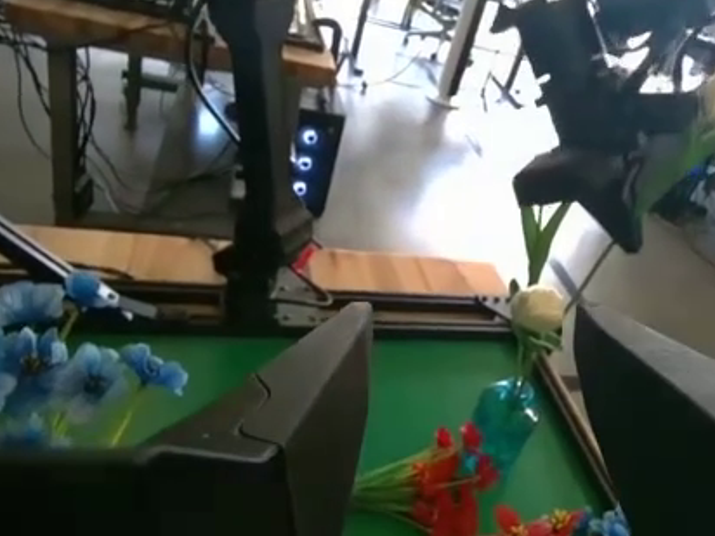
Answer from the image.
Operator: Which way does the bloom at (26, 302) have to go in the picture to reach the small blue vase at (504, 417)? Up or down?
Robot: down
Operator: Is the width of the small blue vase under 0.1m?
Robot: yes
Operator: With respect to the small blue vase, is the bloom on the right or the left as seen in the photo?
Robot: left
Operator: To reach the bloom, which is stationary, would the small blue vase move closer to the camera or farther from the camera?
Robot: closer
